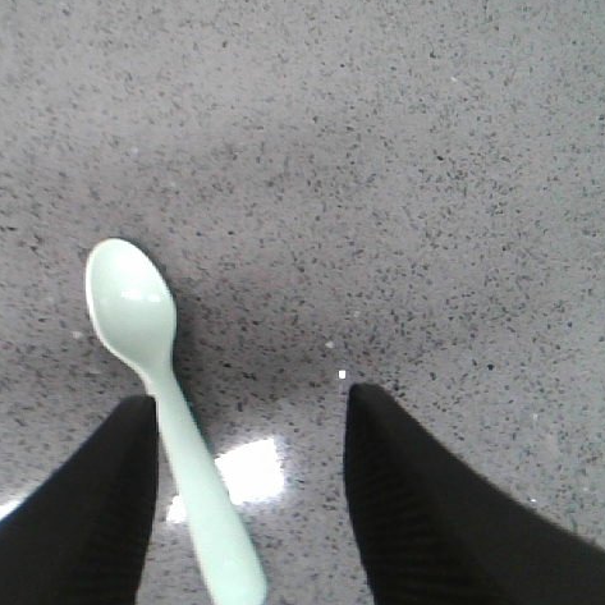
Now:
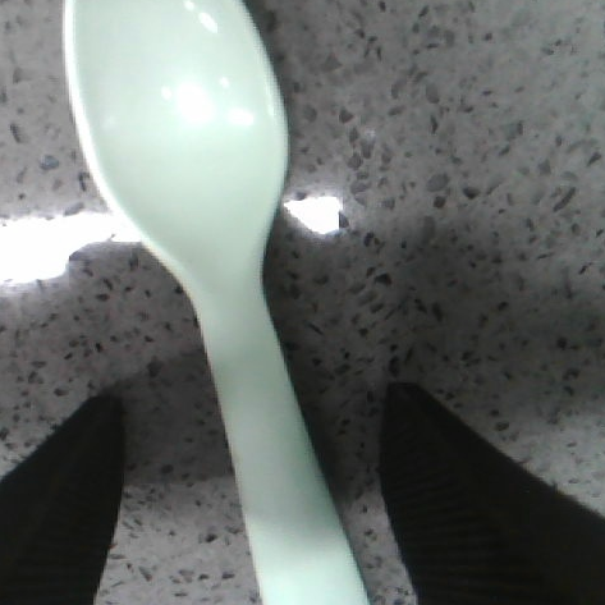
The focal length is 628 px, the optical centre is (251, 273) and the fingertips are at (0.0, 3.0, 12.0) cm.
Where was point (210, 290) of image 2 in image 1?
[147, 371]
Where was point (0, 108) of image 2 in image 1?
[55, 314]
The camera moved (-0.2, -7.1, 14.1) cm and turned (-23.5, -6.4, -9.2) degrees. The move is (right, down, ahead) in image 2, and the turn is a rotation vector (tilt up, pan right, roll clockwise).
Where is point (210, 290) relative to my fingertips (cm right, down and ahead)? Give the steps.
Match in image 1: (147, 371)
Lens distortion: small
Without the rotation = (147, 371) rotated by (23.5, 6.4, 9.2) degrees = (224, 98)
Disparity in y = 98 − 290 = -192 px
Pixels from centre = 98 − 273 = -175 px
Depth = (focal length × move down − pixels from centre × move ahead) / disparity = (628 × (-7.1) − (-175) × 14.1) / (-192) = (-4458.8 − (-2467.5)) / (-192) = -1991.3 / (-192) = 10.4 cm
Right of the camera = (x − centre x) × depth / focal length = (210 − 251) × 10.4 / 628 = -0.7 cm
Down from the camera = (y − centre y) × depth / focal length = (290 − 273) × 10.4 / 628 = 0.3 cm
Offset = (right, down, depth) − fingertips = (-0.7, 0.3, 10.4) − (0.0, 3.0, 12.0) = (-0.7, -2.7, -1.6) cm
Is that point where the fingertips would close? no
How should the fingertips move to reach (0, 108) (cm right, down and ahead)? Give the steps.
Match in image 1: (55, 314)
Lens distortion: small
Without the rotation = (55, 314) rotated by (23.5, 6.4, 9.2) degrees = (137, 22)
Disparity in x = 137 − 0 = 137 px
Pixels from centre = 137 − 251 = -114 px
Depth = (focal length × move right − pixels from centre × move ahead) / disparity = (628 × (-0.2) − (-114) × 14.1) / 137 = (-125.6 − (-1607.4)) / 137 = 1481.8 / 137 = 10.8 cm
Right of the camera = (x − centre x) × depth / focal length = (0 − 251) × 10.8 / 628 = -4.3 cm
Down from the camera = (y − centre y) × depth / focal length = (108 − 273) × 10.8 / 628 = -2.8 cm
Offset = (right, down, depth) − fingertips = (-4.3, -2.8, 10.8) − (0.0, 3.0, 12.0) = (-4.3, -5.8, -1.2) cm
Is that point where the fingertips would close? no
